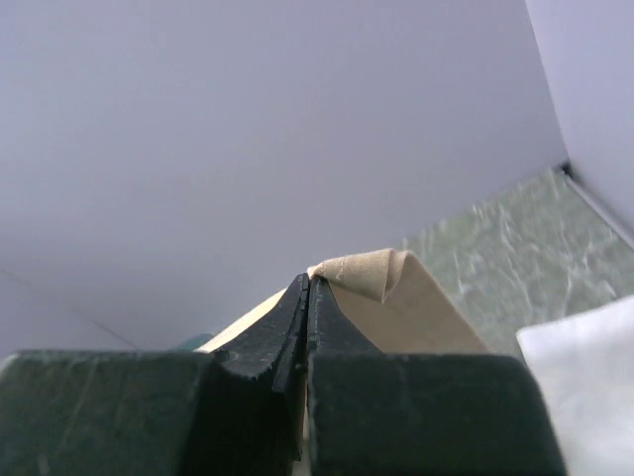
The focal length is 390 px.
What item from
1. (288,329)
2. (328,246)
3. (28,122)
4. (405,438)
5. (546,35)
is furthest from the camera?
(328,246)

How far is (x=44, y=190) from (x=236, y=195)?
1.261 ft

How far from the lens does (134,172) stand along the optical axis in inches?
29.82

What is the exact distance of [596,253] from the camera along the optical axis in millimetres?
613

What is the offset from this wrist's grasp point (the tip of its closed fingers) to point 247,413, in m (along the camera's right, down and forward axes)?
(-0.005, 0.004, -0.100)

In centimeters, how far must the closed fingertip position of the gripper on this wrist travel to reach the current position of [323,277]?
1.2

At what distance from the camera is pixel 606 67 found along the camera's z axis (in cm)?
47.8

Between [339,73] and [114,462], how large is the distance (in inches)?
27.13

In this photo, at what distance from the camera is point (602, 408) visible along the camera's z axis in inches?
17.99

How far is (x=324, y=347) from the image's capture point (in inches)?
3.14

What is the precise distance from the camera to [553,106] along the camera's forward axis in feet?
2.29

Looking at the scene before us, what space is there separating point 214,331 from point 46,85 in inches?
27.31

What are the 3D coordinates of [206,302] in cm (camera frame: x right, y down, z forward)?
(-30.5, 17.2, 100.2)

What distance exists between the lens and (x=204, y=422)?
35 millimetres

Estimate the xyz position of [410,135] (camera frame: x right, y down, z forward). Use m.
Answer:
(0.160, -0.188, 0.728)

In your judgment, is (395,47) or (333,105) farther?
(333,105)

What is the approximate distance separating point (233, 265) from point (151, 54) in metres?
0.47

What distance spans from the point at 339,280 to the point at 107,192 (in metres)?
0.79

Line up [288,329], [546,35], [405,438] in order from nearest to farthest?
[405,438] → [288,329] → [546,35]

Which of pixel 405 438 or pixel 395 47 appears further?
pixel 395 47

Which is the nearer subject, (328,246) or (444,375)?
(444,375)

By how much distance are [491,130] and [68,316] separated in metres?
1.09

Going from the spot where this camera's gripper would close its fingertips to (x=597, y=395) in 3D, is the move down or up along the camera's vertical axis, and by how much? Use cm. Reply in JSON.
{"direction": "down", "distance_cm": 17.4}

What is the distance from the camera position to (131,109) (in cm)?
67.8

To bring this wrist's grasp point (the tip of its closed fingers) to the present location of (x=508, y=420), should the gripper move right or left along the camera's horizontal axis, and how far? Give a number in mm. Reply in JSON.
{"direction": "right", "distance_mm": 20}

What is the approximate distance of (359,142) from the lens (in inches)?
28.90

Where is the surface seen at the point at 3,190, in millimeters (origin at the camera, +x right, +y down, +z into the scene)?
(-645, -91, 773)
